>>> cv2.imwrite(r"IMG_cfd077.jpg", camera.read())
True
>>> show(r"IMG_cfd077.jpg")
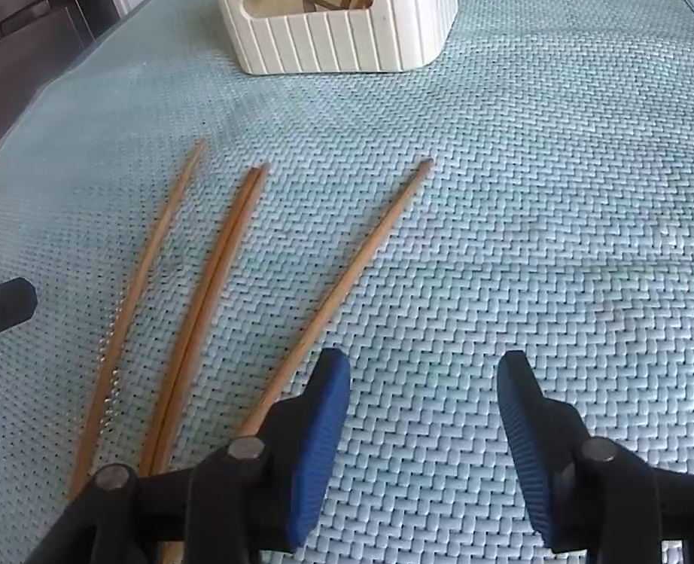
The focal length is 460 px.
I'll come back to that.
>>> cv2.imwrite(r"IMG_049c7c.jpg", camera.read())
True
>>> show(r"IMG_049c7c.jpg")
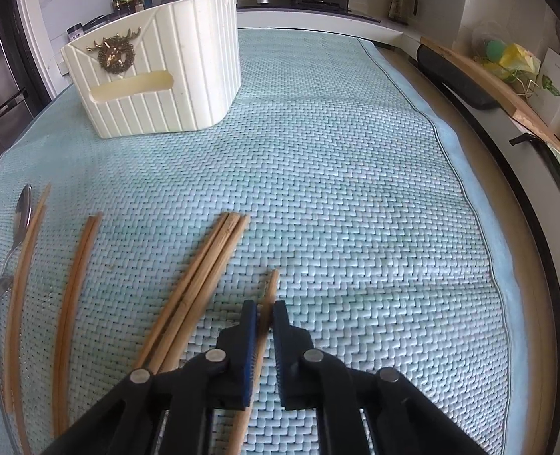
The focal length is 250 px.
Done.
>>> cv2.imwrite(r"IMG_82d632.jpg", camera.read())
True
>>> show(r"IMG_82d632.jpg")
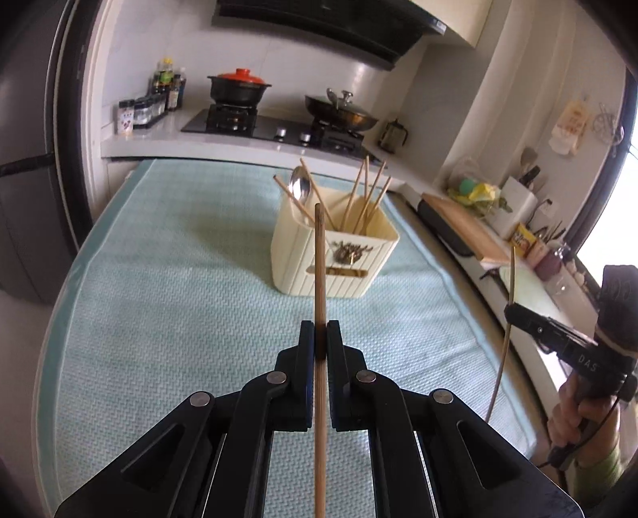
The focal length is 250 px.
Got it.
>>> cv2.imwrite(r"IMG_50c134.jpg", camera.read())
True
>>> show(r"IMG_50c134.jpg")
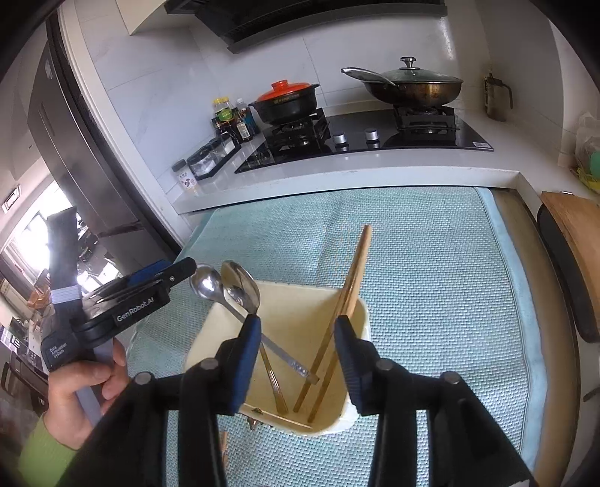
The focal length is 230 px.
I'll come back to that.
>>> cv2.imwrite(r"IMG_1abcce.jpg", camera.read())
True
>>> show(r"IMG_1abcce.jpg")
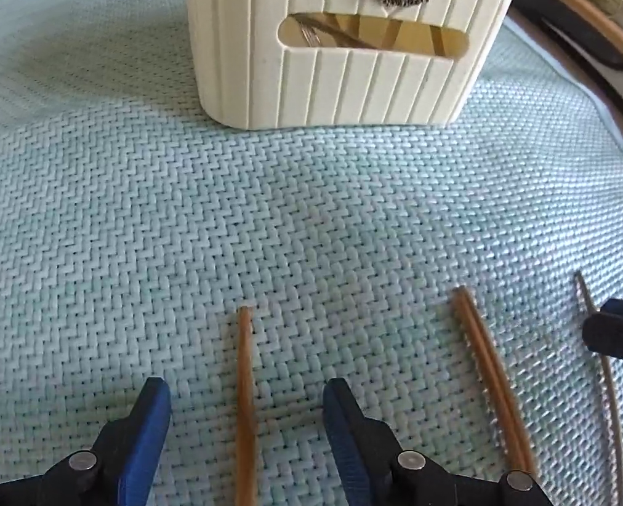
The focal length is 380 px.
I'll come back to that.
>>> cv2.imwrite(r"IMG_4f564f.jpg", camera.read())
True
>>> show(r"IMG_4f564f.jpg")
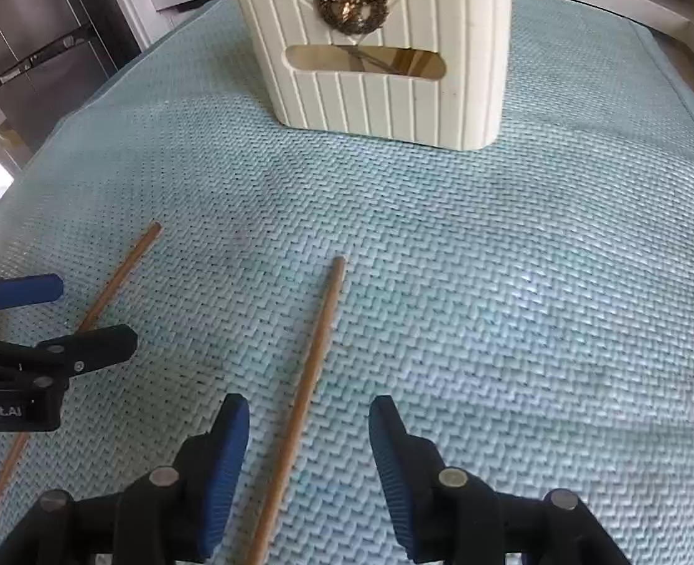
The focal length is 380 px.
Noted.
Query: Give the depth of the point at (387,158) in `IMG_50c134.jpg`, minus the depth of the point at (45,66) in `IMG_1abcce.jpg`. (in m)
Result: 0.253
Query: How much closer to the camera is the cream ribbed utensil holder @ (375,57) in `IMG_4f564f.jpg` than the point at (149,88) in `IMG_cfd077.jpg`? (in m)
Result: 0.177
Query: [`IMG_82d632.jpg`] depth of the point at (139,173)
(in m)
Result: 0.481
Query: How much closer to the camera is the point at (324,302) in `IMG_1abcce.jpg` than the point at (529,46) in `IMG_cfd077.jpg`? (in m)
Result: 0.127
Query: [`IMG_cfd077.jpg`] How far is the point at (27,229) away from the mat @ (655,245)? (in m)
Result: 0.406
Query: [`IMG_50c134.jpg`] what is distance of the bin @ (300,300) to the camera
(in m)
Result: 0.222
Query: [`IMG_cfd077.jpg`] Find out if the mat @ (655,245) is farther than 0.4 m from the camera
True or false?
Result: false
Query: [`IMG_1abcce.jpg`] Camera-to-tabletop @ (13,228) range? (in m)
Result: 0.138
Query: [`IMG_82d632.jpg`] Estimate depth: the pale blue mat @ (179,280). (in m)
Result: 0.317
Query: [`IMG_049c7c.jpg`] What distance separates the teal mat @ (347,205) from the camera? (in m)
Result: 0.168
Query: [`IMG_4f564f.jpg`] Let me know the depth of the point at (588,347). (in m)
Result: 0.148
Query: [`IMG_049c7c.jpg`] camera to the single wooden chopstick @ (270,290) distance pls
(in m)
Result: 0.130
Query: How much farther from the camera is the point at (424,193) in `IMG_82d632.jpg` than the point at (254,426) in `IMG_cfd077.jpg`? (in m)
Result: 0.583
